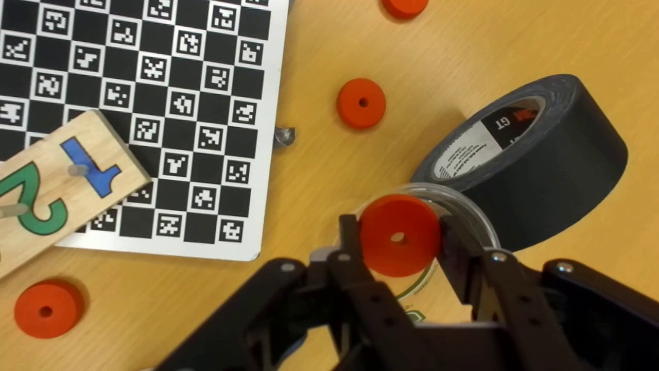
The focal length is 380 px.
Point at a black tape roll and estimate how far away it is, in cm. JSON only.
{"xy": [532, 157], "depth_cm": 19.0}
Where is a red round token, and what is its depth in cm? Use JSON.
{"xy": [399, 222], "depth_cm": 16.4}
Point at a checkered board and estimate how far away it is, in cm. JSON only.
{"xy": [168, 62], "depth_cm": 24.5}
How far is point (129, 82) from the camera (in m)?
0.242
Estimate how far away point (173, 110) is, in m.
0.246
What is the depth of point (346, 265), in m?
0.121
